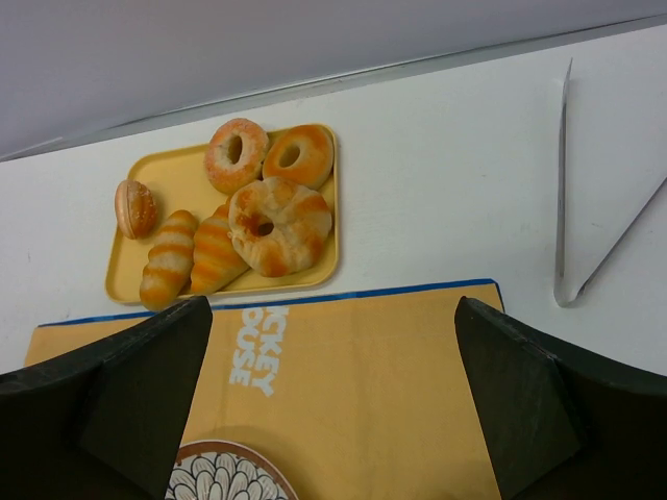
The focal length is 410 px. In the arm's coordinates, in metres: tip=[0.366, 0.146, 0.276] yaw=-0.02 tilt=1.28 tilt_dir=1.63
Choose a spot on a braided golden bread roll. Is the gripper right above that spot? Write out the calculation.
Braided golden bread roll: pixel (168, 270)
Going straight down, the gripper lands at: (406, 382)
Gap right in the picture ≈ -0.254 m
Gap up in the picture ≈ 0.123 m
Picture right, in the arm's axes = (cos(yaw), sin(yaw)) = (cos(-0.02), sin(-0.02)) = (1.000, -0.020)
Picture up, in the arm's axes = (-sin(yaw), cos(yaw)) = (0.020, 1.000)
Move = gap right * picture right + gap up * picture up = -0.254 * (1.000, -0.020) + 0.123 * (0.020, 1.000) = (-0.252, 0.128) m
New position = tip + move = (0.366, 0.146) + (-0.252, 0.128) = (0.114, 0.274) m
Length of the move = sqrt((-0.252)^2 + 0.128^2) = 0.283 m
Lined up (within 0.02 m)? 0.283 >= 0.02, so no
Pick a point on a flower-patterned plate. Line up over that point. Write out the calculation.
Flower-patterned plate: pixel (212, 469)
Going straight down, the gripper lands at: (406, 382)
Gap right in the picture ≈ -0.187 m
Gap up in the picture ≈ -0.077 m
Picture right, in the arm's axes = (cos(yaw), sin(yaw)) = (cos(-0.02), sin(-0.02)) = (1.000, -0.020)
Picture up, in the arm's axes = (-sin(yaw), cos(yaw)) = (0.020, 1.000)
Move = gap right * picture right + gap up * picture up = -0.187 * (1.000, -0.020) + (-0.077) * (0.020, 1.000) = (-0.189, -0.073) m
New position = tip + move = (0.366, 0.146) + (-0.189, -0.073) = (0.177, 0.073) m
Length of the move = sqrt((-0.189)^2 + (-0.073)^2) = 0.203 m
Already lined up (within 0.02 m)? 0.203 >= 0.02, so no
